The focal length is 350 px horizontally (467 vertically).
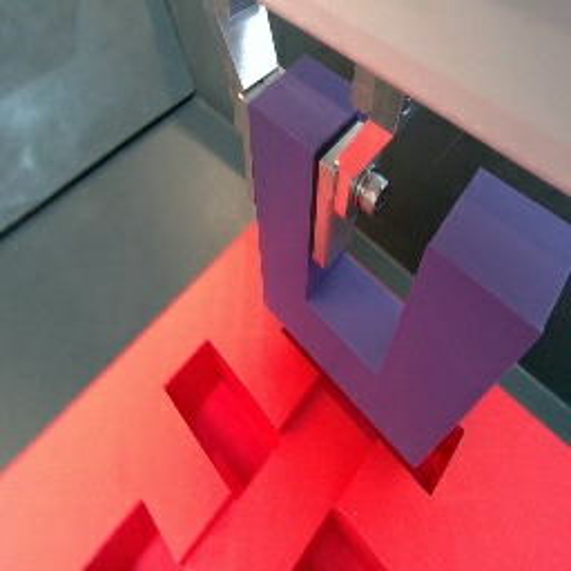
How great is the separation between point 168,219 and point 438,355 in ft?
0.92

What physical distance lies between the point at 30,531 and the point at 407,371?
19.0 centimetres

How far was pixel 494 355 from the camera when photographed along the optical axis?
9.8cm

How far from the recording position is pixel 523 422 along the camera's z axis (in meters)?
0.18

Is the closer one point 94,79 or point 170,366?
point 170,366

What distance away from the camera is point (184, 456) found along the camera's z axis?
18.6cm

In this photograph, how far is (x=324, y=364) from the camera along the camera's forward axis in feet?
0.60

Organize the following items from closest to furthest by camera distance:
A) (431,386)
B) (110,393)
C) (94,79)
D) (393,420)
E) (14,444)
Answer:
(431,386)
(393,420)
(110,393)
(14,444)
(94,79)

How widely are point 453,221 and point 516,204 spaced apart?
20mm

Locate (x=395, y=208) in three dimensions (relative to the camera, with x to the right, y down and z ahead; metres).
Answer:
(0.096, -0.047, 0.285)

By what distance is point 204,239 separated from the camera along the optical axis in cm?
32.4

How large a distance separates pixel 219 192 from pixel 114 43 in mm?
186

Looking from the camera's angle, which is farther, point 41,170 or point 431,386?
point 41,170

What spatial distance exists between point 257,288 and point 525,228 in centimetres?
15.9

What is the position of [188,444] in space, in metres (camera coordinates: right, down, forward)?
(-0.049, 0.065, 0.188)

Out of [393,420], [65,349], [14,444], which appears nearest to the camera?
[393,420]

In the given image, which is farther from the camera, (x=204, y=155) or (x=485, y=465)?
(x=204, y=155)

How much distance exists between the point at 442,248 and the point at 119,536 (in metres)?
0.18

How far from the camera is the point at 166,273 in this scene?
30.9 cm

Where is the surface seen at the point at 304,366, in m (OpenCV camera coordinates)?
(0.015, 0.036, 0.204)

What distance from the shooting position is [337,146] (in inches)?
4.49

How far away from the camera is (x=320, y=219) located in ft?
0.42

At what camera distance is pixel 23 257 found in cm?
32.7
